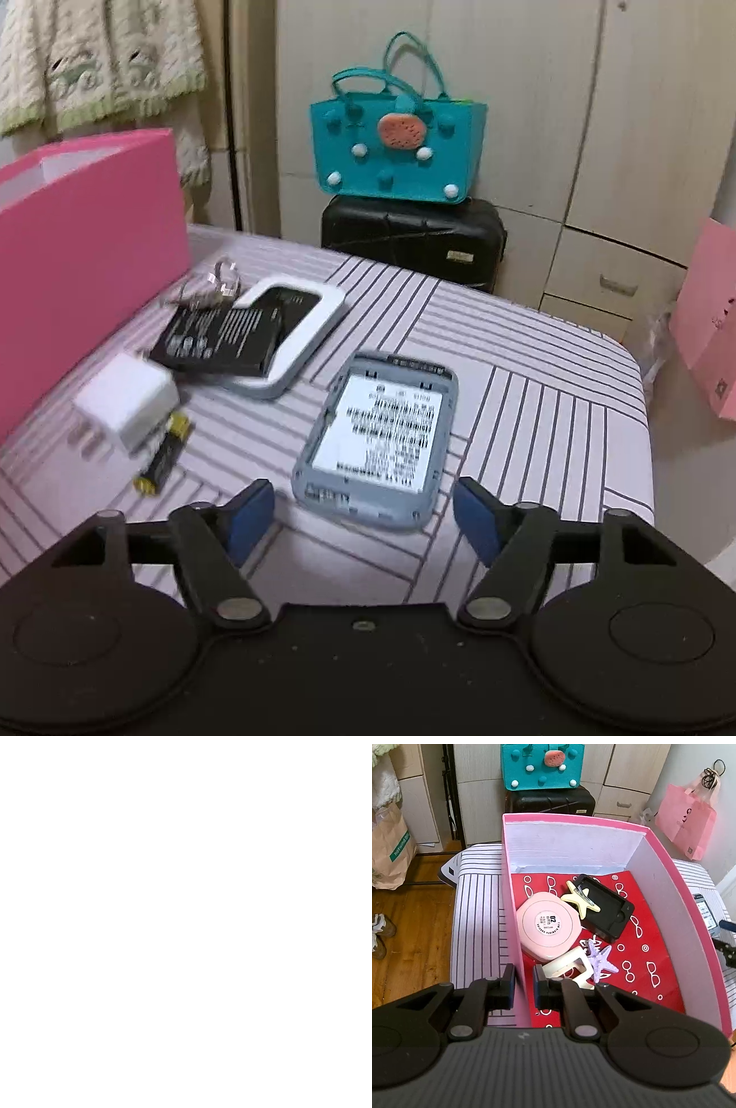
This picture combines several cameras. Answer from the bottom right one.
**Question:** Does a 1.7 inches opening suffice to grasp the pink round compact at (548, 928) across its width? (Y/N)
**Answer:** N.

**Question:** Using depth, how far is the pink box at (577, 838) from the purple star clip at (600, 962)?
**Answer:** The distance is about 6.2 inches.

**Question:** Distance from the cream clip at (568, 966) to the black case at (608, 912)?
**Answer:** approx 3.7 inches

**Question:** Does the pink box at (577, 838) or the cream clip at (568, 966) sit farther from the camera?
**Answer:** I think the pink box.

